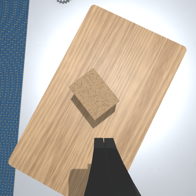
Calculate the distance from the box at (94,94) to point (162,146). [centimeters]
22.3
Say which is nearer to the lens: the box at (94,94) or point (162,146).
box at (94,94)
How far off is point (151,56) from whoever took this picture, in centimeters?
45.0
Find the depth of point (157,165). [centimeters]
42.7
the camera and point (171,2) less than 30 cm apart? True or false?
False
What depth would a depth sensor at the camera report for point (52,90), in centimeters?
44.9
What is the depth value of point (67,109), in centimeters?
44.4
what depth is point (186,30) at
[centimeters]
45.4
